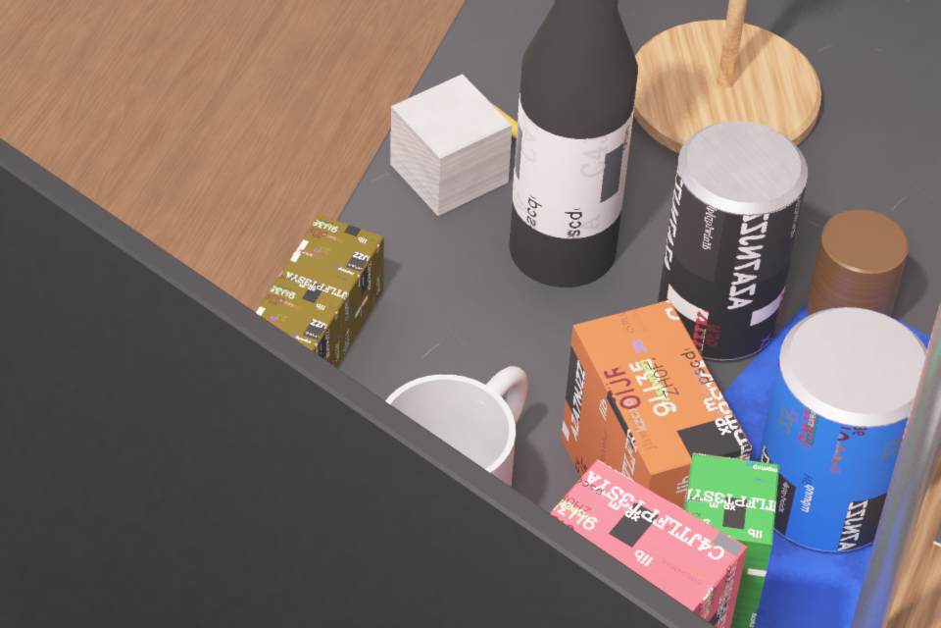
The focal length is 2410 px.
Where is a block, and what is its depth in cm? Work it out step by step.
Location: (450, 144)
Edges: (425, 91), (476, 196)
Apparent size = √((476 − 425)² + (196 − 91)²) = 117 px
Real size ≈ 6.6 cm
Depth = focal length × real size ÷ apparent size = 2410 × 6.6 ÷ 117 = 135.9 cm
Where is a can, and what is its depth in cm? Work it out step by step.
Location: (839, 424)
Edges: (799, 544), (865, 309)
Apparent size = √((865 − 799)² + (544 − 309)²) = 244 px
Real size ≈ 12.6 cm
Depth = focal length × real size ÷ apparent size = 2410 × 12.6 ÷ 244 = 124.5 cm
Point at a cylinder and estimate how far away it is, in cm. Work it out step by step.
Location: (858, 263)
Edges: (816, 258), (899, 276)
Apparent size = √((899 − 816)² + (276 − 258)²) = 85 px
Real size ≈ 4.5 cm
Depth = focal length × real size ÷ apparent size = 2410 × 4.5 ÷ 85 = 127.6 cm
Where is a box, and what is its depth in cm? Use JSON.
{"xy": [645, 400], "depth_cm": 115.6}
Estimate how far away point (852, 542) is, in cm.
120.5
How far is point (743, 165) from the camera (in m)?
1.220
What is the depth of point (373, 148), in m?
2.424
